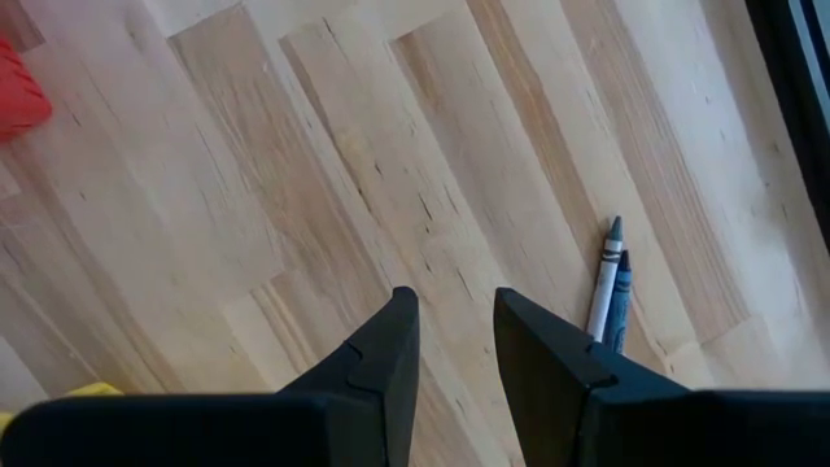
Horizontal direction the blue crayon at (620, 297) must be moved in the image to align with the gripper: left.
To line up with the gripper, the grey-tipped white crayon at (612, 252) should be shifted sideways, as seen in the image, to the left.
